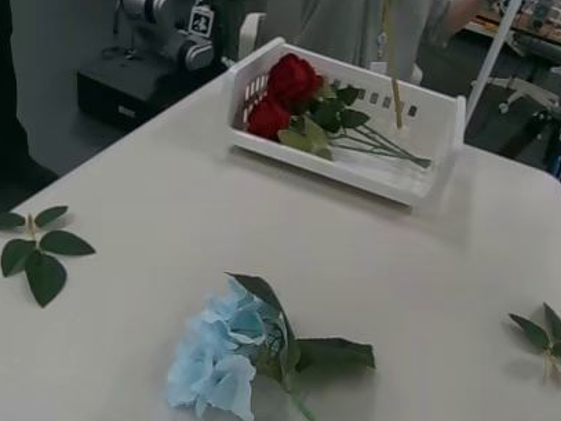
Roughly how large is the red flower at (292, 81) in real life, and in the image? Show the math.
Actual size ≈ 8.3 cm
Endpoints: (275, 99), (309, 64)
Size in pixels = √((309 - 275)² + (99 - 64)²) = 49 px
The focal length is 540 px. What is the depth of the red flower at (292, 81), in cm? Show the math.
Distance = focal length · actual size / size in pixels = 540 · 8.3 / 49 = 91.5 cm
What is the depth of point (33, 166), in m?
1.983
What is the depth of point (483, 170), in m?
1.026
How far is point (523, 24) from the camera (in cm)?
292.1
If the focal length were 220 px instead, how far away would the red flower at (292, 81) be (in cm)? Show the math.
Distance = focal length · actual size / size in pixels = 220 · 8.3 / 49 = 37.3 cm
